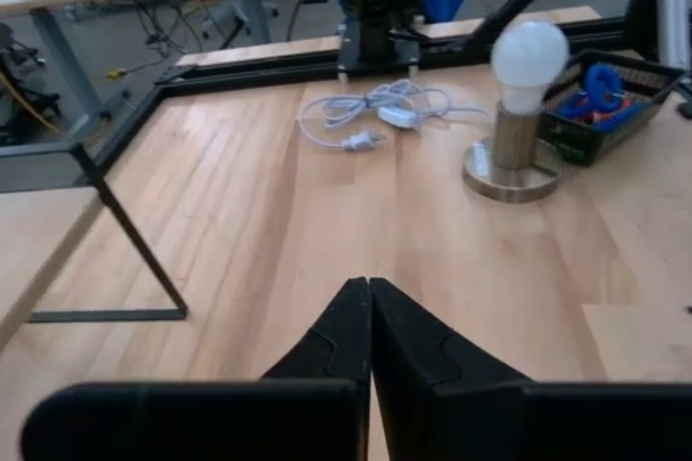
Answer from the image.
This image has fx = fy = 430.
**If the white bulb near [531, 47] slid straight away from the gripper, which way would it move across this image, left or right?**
Right

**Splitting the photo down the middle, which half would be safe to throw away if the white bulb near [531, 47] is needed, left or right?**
Left

